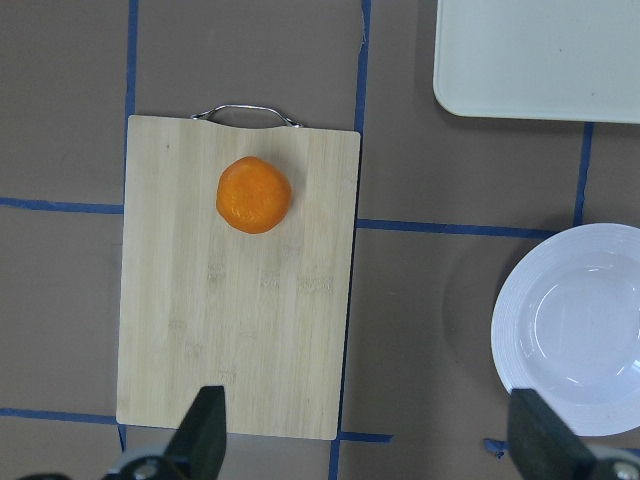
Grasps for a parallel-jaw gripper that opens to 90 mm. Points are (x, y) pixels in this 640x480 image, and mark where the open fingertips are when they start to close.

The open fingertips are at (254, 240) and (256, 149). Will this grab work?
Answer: Yes

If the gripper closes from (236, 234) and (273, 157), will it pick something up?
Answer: Yes

